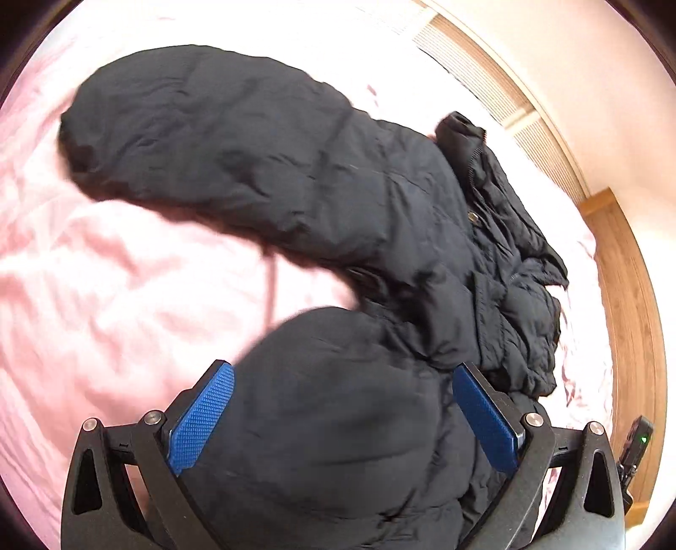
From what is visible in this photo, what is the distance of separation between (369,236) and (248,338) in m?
0.124

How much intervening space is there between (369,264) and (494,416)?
0.547 ft

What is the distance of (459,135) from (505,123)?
1271mm

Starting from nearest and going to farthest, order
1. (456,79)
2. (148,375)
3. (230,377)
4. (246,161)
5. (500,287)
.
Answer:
(230,377), (148,375), (246,161), (500,287), (456,79)

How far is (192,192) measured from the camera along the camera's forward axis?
159 millimetres

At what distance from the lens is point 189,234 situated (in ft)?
0.534

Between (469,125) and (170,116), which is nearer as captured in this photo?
(170,116)

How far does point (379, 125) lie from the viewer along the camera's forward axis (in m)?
0.273

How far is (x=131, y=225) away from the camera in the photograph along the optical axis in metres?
0.139

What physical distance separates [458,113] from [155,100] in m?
0.415

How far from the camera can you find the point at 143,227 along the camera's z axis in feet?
0.471

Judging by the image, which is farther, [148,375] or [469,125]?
[469,125]

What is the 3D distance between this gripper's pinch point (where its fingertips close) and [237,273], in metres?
0.098

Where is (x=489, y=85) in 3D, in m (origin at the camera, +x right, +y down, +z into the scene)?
(0.787, -1.075, 0.912)

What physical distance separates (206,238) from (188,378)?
99 mm

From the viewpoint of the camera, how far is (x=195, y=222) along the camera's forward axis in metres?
0.168

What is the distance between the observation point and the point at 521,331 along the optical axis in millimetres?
283

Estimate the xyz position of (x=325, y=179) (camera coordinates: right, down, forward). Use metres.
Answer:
(-0.014, -0.090, 0.205)

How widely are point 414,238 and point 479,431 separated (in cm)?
16.8

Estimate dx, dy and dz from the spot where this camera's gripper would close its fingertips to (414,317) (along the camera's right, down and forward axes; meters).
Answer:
(0.060, -0.009, 0.077)

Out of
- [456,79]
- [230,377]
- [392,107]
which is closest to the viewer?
[230,377]

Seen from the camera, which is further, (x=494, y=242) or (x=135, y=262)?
(x=494, y=242)

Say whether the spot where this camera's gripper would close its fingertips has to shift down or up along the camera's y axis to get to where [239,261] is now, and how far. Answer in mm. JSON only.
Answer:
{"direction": "up", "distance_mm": 53}

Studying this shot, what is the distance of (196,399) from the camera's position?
73 mm

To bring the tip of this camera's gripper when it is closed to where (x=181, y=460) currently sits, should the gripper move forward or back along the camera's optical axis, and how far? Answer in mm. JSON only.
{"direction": "back", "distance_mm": 75}

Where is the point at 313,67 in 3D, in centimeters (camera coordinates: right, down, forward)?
(-5.3, -39.7, 34.8)

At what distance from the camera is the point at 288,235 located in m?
0.193
